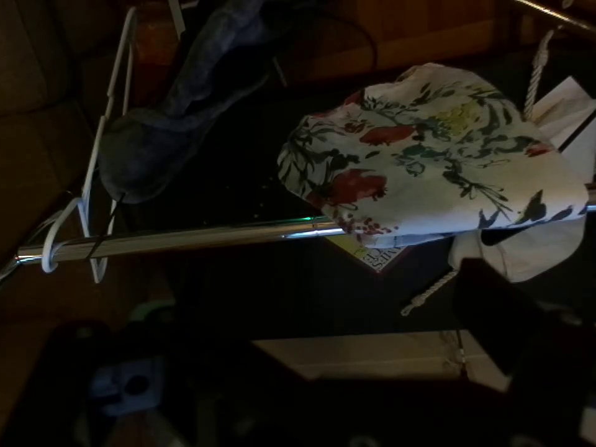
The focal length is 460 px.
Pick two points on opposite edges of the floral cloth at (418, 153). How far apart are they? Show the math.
True span ≈ 25.9 cm
Edges: (277, 177), (541, 134)
Span in pixels = √((541 - 277)² + (177 - 134)²) = 267 px
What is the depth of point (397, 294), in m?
0.937
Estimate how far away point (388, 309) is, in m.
0.964
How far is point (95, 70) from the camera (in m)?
1.016
